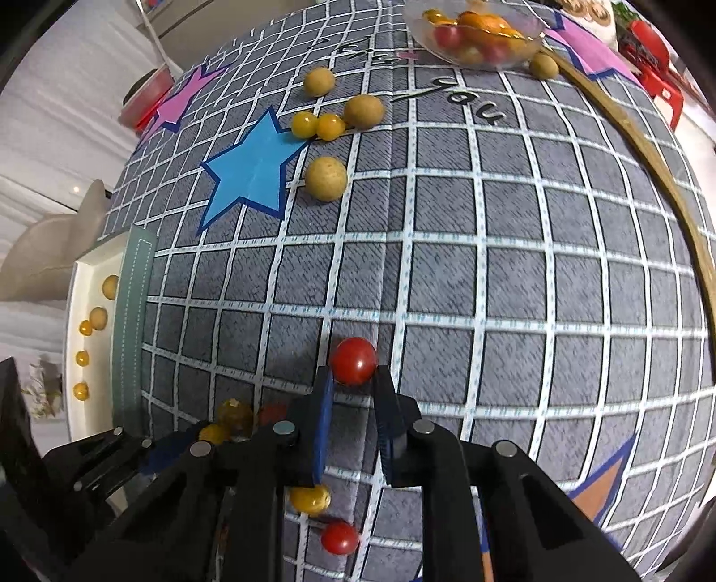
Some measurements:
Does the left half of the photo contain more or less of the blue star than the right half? More.
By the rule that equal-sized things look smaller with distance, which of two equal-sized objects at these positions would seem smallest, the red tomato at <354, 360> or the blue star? The blue star.
